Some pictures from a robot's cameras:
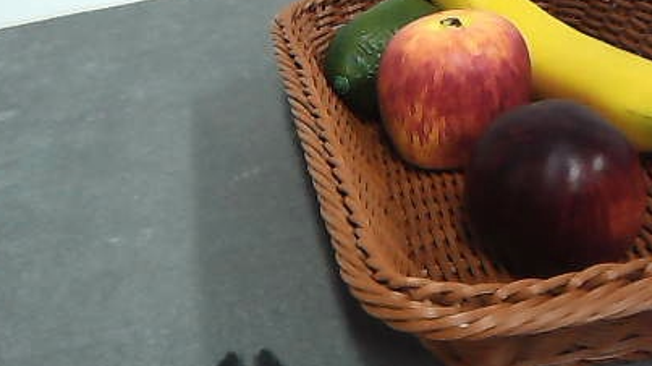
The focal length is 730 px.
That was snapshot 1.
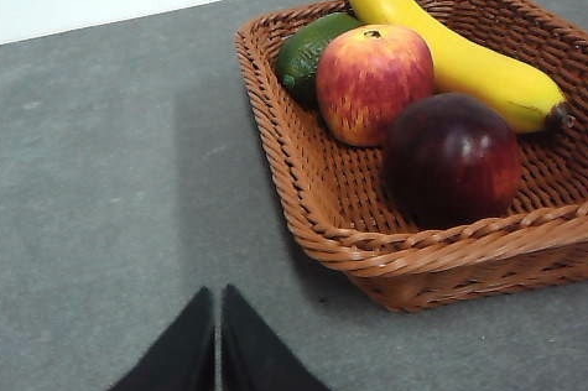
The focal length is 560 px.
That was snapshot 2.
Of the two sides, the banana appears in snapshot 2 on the right.
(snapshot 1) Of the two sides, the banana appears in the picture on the right.
